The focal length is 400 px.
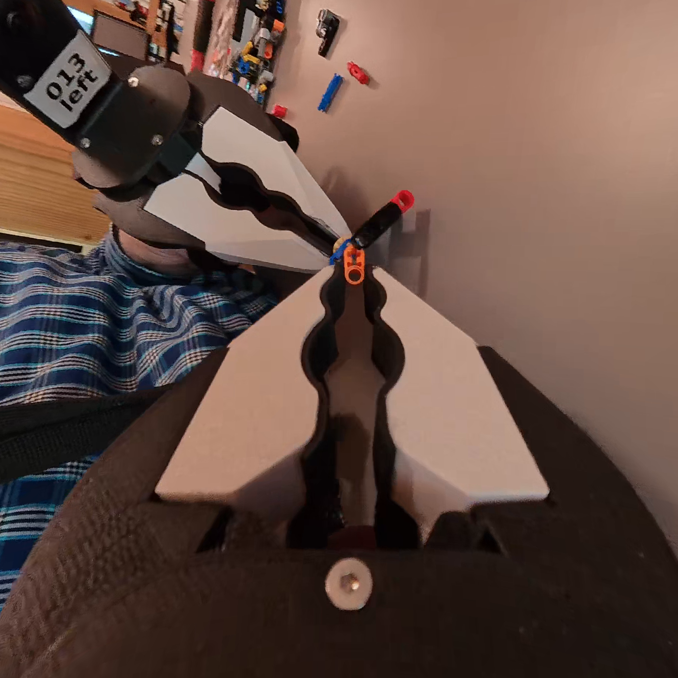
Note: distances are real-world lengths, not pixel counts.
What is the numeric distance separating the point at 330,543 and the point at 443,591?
139 mm

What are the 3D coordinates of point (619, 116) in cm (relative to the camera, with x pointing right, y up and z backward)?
(7.0, 5.6, -9.3)

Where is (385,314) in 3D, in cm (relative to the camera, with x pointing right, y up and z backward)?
(1.2, 0.7, -10.5)

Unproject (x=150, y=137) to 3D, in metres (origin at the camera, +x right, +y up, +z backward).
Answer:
(-0.092, 0.099, -0.192)

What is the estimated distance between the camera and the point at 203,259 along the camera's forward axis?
0.918 feet

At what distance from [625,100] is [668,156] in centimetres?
2.0

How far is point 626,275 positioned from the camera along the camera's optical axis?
91mm

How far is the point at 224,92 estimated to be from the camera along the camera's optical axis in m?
0.192

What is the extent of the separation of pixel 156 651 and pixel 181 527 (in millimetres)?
16

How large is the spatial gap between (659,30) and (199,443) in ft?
0.450

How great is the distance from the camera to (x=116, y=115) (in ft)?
0.655

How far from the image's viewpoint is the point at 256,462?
71 millimetres

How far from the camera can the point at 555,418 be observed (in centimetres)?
7.7

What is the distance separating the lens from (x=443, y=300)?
0.468 ft

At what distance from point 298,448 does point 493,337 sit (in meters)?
0.078

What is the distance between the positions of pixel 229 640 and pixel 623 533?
0.183 feet

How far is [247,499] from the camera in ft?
0.217

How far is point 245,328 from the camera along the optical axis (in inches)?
9.14
